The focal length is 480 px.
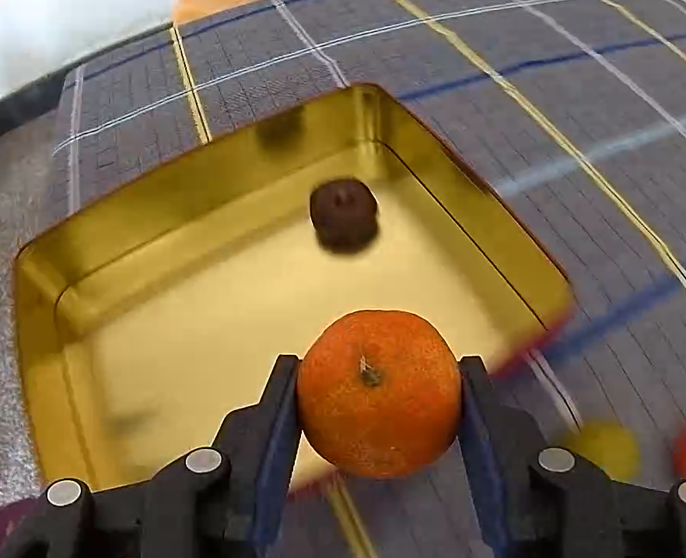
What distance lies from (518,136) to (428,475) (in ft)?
0.730

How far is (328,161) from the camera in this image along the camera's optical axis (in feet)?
0.966

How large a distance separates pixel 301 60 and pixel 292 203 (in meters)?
0.157

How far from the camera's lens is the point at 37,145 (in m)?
1.427

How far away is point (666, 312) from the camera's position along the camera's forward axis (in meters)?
0.218

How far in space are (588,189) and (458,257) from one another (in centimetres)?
10.2

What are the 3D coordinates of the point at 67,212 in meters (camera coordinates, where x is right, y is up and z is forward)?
(-0.201, 0.045, 0.304)

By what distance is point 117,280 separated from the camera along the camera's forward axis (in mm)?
267

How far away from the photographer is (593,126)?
29.6cm

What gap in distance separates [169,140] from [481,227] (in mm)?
235

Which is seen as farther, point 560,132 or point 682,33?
point 682,33

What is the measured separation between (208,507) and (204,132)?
0.306m

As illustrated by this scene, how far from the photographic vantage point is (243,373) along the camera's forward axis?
23.0 centimetres

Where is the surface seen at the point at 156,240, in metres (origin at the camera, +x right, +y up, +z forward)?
(-0.115, 0.022, 0.279)

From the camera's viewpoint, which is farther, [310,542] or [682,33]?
[682,33]

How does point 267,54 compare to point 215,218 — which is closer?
point 215,218

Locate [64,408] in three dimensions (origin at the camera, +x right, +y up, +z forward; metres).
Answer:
(-0.144, -0.068, 0.212)

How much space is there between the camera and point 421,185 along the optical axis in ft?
0.912

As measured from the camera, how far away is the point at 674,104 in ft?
0.997

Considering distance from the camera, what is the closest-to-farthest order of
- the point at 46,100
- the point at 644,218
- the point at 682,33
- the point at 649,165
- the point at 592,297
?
1. the point at 592,297
2. the point at 644,218
3. the point at 649,165
4. the point at 682,33
5. the point at 46,100

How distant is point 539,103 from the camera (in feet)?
1.023

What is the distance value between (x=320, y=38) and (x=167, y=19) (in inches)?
54.89

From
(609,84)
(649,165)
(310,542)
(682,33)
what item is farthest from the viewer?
(682,33)
